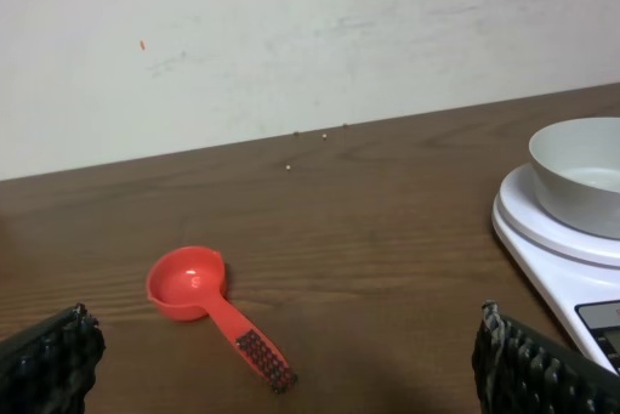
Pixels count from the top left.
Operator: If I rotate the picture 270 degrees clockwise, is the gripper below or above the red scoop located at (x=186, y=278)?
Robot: above
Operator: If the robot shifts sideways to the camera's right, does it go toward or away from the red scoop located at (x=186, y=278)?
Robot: away from
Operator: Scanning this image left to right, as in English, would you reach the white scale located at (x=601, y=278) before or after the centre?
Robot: after
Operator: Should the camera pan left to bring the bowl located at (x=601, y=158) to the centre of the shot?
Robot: no
